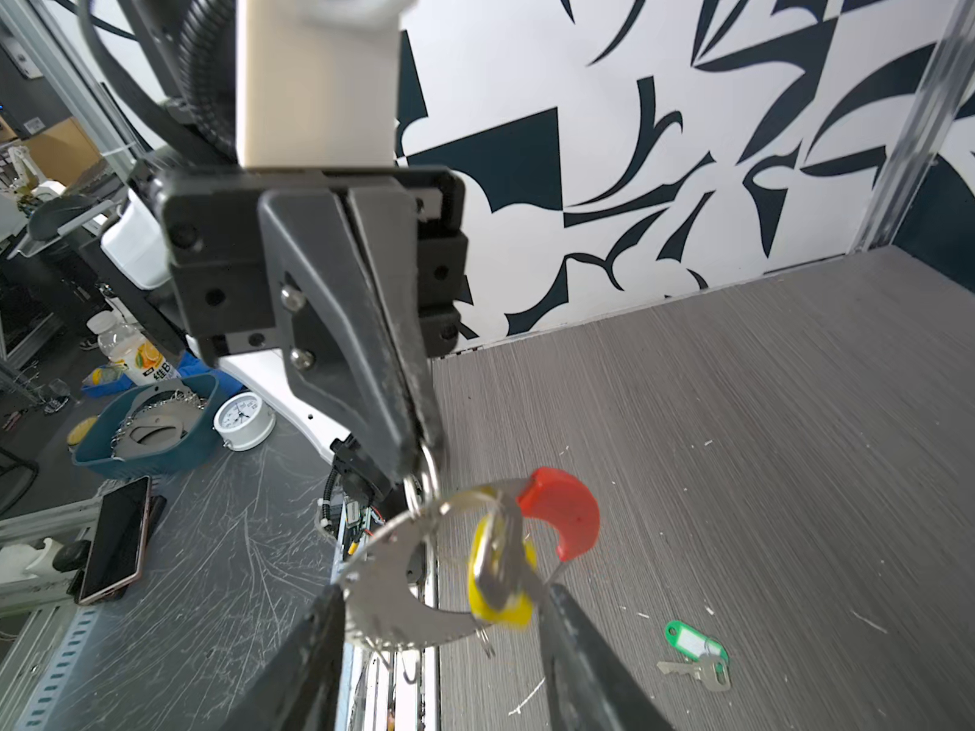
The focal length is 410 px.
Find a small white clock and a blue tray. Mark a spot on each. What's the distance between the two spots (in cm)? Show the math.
Small white clock: at (245, 417), depth ≈ 66.4 cm
Blue tray: at (197, 445), depth ≈ 65.8 cm
Gap in the image plane ≈ 8.6 cm
Depth gap = 66.4 − 65.8 = 0.6 cm
Straight-line distance = √(gap in the image plane² + depth gap²) = √(8.6² + 0.6²) = 8.6 cm
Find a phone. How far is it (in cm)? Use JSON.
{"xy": [124, 519], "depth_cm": 60.6}
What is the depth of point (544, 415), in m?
0.57
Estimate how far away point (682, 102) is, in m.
0.54
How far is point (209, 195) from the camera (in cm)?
11.9
